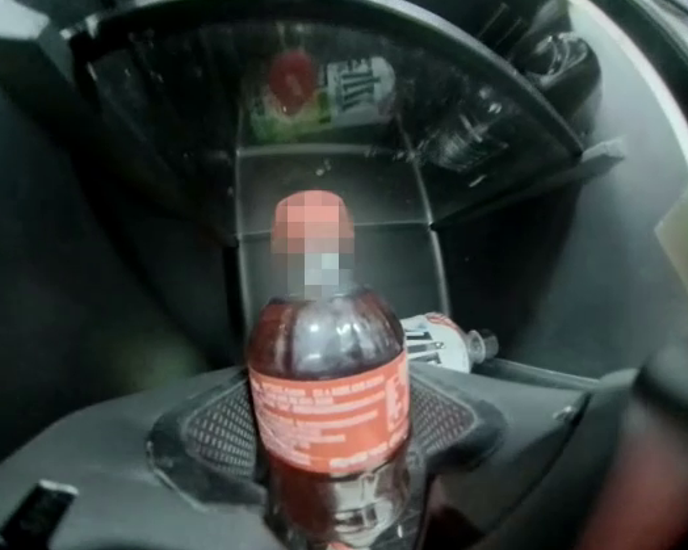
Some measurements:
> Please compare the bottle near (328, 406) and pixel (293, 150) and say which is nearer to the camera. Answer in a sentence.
It's the bottle near (328, 406).
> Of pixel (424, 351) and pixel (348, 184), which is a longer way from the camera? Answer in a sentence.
It's pixel (348, 184).
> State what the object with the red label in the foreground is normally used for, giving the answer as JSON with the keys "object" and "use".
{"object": "bottle", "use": "holding a drink"}
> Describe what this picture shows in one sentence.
A bottle of dark liquid with a red label and a pixelated red cap stands out in front of a dark, container-like interior, with other bottles lying farther back.
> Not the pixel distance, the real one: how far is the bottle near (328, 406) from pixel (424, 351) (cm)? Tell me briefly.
Around 14.2 centimeters, point to point.
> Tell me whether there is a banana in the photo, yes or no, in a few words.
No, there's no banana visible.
